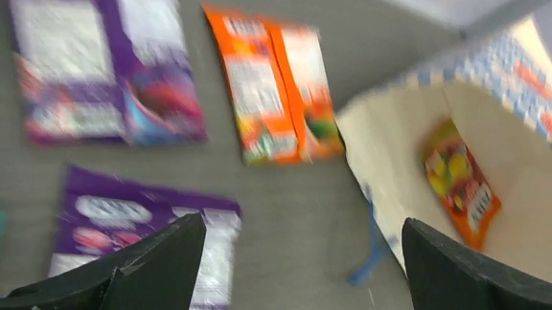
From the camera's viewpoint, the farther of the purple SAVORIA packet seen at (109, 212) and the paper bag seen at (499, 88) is the paper bag.
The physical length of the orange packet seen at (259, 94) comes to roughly 16.9 cm.
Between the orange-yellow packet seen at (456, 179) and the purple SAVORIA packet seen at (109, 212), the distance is 35.5 cm.
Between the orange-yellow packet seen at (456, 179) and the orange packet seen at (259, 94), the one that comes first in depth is the orange packet.
